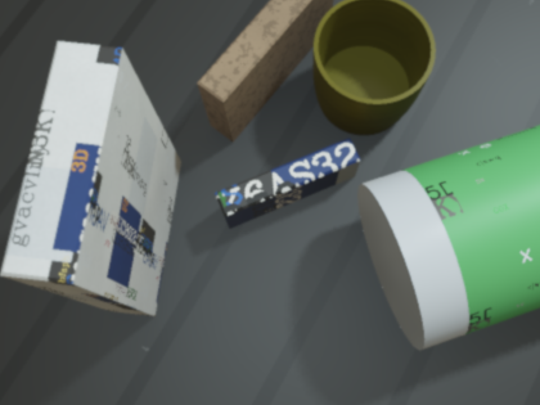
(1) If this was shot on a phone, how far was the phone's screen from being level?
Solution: about 13°
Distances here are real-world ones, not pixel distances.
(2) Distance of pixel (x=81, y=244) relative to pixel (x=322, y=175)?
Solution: about 10.8 centimeters
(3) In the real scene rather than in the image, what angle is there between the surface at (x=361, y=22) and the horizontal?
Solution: about 88°
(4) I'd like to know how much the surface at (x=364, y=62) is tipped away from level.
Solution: about 0°
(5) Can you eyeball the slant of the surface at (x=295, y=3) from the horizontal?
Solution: about 2°
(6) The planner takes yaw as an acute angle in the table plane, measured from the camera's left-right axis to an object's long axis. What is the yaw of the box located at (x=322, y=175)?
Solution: about 23°
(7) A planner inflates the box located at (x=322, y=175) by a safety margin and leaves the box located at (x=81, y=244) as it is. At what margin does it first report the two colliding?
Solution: about 1.8 centimeters
